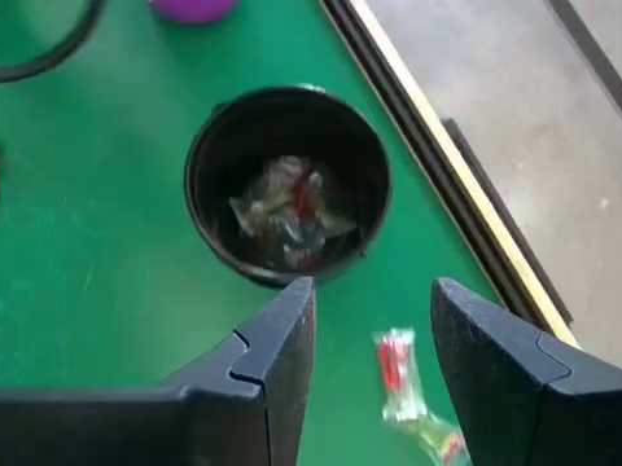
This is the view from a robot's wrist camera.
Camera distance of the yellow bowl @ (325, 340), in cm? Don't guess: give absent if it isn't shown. absent
Estimate the distance from the camera to the surface at (617, 111). In cm, please. roughly 133.5 centimetres
camera distance: the surface at (1, 259) less than the surface at (297, 429)? no
